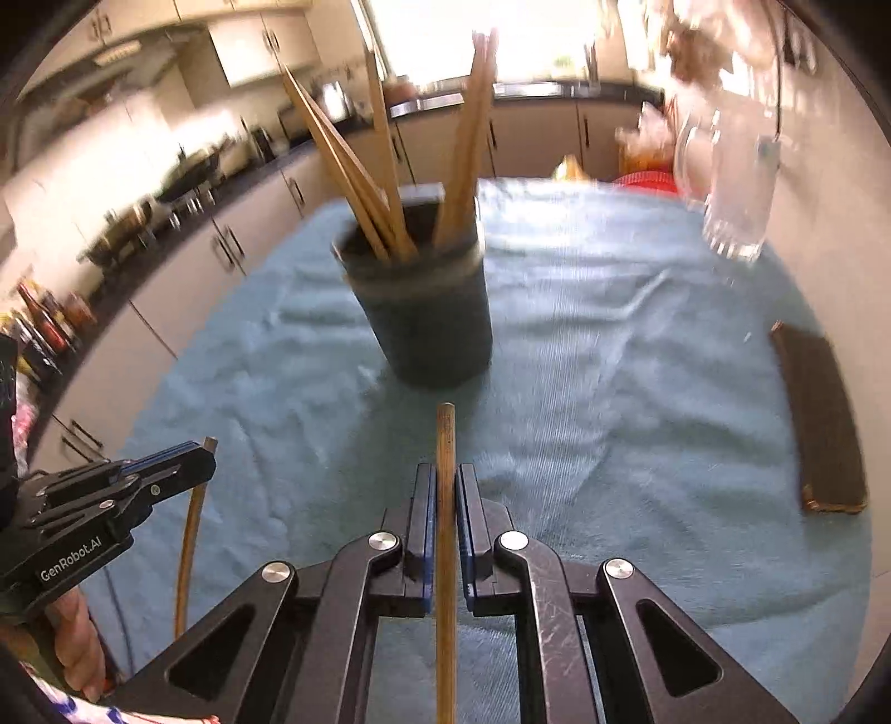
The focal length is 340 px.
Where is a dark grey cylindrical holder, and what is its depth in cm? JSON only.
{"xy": [425, 307], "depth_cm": 17.0}
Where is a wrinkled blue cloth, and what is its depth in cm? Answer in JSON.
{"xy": [626, 421], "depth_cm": 17.7}
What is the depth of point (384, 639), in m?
0.13
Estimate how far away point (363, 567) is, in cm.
6.8
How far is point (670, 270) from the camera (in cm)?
24.8
